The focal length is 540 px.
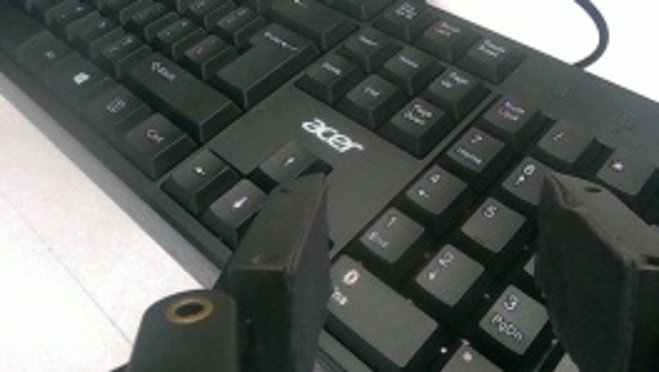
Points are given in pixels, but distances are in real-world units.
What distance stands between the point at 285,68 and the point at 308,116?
0.024m

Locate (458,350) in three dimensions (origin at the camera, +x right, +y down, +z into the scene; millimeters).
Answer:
(30, 38, 122)

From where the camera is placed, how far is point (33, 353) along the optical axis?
0.158 metres

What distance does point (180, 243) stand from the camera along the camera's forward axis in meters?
0.169

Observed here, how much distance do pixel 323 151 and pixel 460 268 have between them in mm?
60

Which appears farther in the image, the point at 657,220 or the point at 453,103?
the point at 453,103

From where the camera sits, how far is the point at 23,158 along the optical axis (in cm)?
21.1

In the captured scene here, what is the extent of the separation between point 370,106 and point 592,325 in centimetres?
11.1

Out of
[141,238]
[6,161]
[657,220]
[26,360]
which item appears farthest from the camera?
[6,161]

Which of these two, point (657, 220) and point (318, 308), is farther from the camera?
point (657, 220)

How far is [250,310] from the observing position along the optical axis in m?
0.071

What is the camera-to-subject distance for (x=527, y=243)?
13.9cm

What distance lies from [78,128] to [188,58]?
0.146 feet

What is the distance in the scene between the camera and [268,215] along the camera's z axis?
8.5 cm

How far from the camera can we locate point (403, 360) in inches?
4.77

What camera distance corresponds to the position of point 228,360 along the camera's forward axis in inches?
2.32

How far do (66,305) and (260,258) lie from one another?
0.119m

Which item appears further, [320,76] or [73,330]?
[320,76]

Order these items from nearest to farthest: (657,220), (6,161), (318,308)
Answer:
1. (318,308)
2. (657,220)
3. (6,161)

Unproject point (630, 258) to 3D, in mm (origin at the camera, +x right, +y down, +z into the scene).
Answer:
(39, 9, 66)

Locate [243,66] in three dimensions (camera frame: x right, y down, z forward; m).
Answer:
(-0.030, -0.042, 0.196)

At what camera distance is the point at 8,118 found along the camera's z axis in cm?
22.8

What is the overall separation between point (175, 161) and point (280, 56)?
0.053 metres
